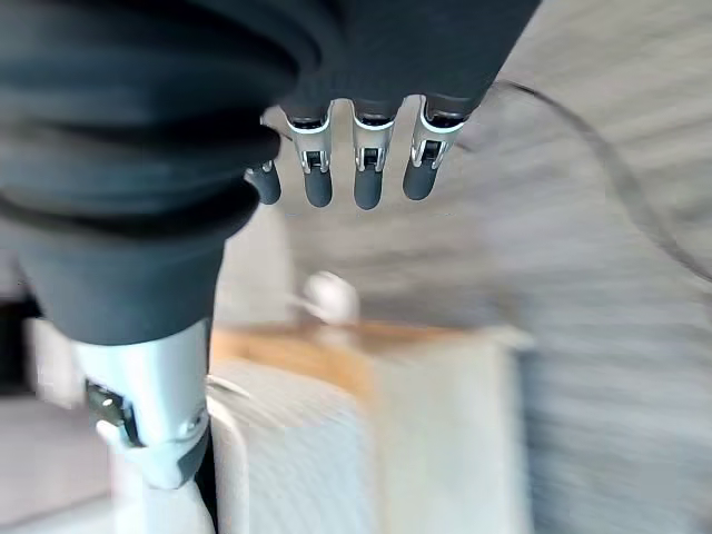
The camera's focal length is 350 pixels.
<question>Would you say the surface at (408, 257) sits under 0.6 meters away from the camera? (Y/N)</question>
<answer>N</answer>
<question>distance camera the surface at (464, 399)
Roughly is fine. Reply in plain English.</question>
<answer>In camera coordinates, the surface at (464, 399) has a depth of 44 centimeters.</answer>
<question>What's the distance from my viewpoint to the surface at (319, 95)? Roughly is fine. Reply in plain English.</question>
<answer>From the lens, the surface at (319, 95) is about 9 centimeters away.</answer>
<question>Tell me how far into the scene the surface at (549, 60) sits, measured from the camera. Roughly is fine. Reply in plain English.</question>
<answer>The surface at (549, 60) is at a depth of 57 centimeters.</answer>
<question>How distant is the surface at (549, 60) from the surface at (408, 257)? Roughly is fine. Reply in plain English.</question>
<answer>distance from the surface at (408, 257) to the surface at (549, 60) is roughly 41 centimeters</answer>
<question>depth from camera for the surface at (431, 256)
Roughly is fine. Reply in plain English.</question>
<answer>The z-distance from the camera to the surface at (431, 256) is 73 centimeters.</answer>
